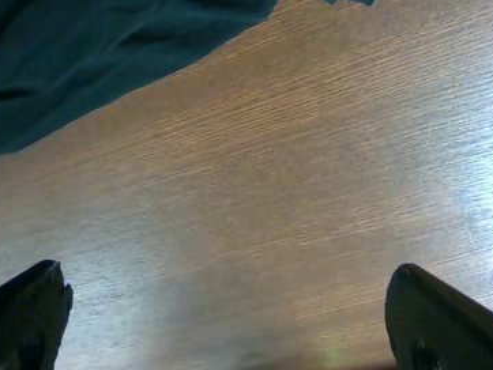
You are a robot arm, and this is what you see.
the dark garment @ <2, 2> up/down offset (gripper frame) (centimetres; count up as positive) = 2.5
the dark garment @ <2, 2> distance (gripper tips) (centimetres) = 26.3
